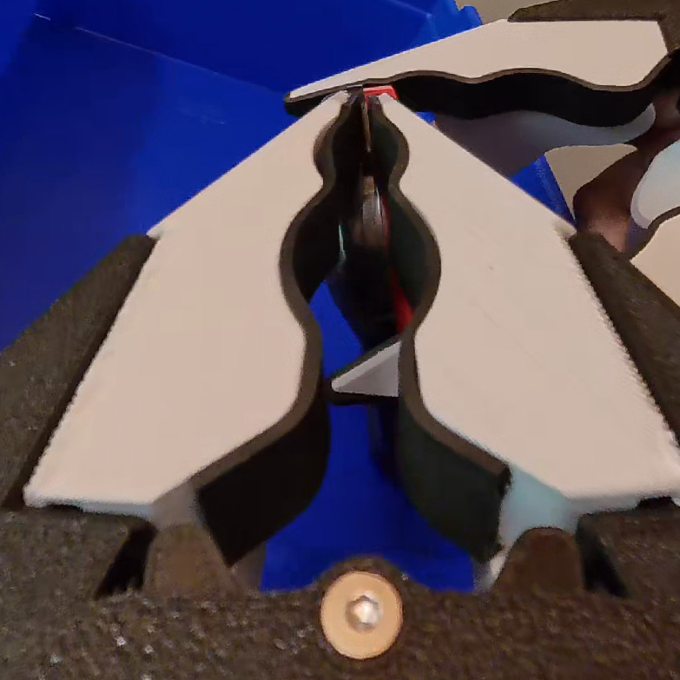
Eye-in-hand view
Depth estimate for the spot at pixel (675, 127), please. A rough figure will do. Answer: About 0.19 m
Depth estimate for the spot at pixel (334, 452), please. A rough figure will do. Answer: About 0.27 m
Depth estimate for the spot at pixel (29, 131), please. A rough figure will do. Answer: About 0.29 m
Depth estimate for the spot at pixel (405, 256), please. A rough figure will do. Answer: About 0.11 m
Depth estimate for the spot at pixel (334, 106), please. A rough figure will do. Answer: About 0.12 m
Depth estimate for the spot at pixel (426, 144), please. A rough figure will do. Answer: About 0.11 m
